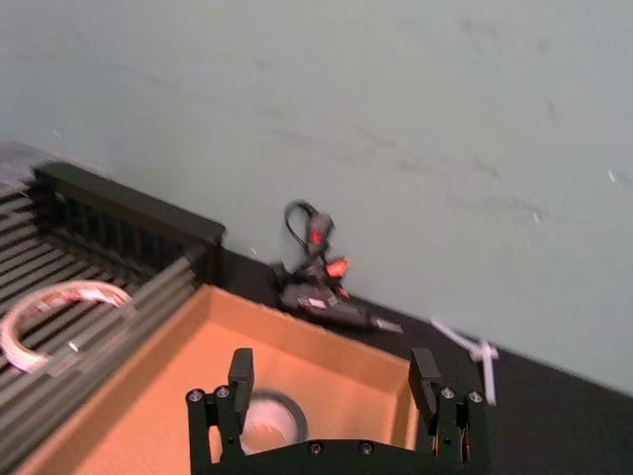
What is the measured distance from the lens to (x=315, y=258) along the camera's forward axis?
0.387 m

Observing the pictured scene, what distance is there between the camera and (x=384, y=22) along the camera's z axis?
313 mm

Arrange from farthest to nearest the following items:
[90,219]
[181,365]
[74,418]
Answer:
[90,219] > [181,365] > [74,418]

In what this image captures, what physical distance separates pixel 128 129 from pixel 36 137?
0.161 meters

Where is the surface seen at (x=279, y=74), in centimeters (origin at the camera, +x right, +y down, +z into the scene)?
(-3.7, -15.7, 36.2)

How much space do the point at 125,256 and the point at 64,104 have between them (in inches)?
9.06

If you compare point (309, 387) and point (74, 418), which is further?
point (309, 387)

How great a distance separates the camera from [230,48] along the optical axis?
368mm

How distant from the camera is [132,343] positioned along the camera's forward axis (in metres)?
0.280

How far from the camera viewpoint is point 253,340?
0.361 m

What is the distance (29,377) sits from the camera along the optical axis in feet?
0.679

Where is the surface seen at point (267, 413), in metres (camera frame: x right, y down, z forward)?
(-0.038, 0.124, 0.284)

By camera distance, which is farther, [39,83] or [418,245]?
[39,83]

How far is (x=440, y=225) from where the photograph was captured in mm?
371

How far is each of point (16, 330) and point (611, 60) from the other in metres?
0.485

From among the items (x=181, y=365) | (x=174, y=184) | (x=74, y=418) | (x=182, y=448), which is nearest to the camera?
(x=74, y=418)

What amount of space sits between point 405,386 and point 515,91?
0.254 m

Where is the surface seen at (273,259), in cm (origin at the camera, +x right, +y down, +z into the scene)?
(-5.4, 1.9, 46.3)

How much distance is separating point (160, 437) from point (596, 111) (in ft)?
1.300

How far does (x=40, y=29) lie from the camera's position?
43.5cm

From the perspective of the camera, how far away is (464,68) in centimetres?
30.8

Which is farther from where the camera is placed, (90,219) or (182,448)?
(90,219)

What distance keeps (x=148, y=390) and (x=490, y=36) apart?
0.375m
